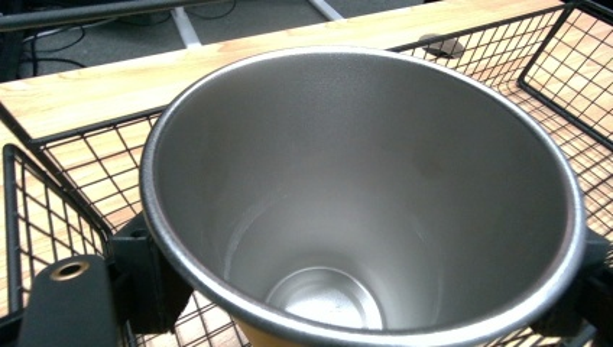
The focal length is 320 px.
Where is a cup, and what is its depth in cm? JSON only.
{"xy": [362, 195], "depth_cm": 11.0}
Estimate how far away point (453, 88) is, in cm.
7.9
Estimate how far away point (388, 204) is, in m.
0.11
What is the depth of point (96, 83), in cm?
25.6
